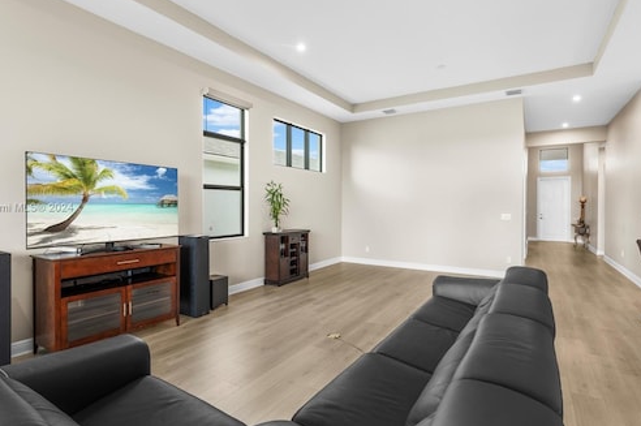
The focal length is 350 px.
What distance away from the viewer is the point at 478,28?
150 inches

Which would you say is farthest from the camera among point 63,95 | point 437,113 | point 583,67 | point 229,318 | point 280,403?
point 437,113

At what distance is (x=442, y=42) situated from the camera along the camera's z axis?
13.6ft

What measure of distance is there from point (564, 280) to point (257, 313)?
5040 millimetres

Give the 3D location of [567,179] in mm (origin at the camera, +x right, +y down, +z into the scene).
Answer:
(7789, -1074, 10917)

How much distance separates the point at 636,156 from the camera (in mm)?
5489

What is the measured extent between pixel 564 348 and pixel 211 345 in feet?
10.4

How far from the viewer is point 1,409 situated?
2.48 ft

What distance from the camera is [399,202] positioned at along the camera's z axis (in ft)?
23.1

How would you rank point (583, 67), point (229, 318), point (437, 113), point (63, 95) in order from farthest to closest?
point (437, 113) → point (583, 67) → point (229, 318) → point (63, 95)

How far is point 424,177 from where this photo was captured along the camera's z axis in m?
6.77

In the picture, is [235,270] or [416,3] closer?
[416,3]

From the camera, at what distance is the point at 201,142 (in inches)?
176

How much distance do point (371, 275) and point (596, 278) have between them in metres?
3.76

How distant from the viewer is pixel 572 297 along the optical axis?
4.72m

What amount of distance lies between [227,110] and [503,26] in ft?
11.8

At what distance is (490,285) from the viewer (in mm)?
2741

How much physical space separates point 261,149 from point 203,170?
3.65ft

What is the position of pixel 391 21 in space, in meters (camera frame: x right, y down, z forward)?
(0.76, -2.06, 3.70)

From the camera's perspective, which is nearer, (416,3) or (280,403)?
(280,403)

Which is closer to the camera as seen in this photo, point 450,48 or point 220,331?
point 220,331

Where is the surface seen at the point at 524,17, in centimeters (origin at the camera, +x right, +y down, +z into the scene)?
(212, -204, 359)

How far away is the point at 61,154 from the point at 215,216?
201 centimetres
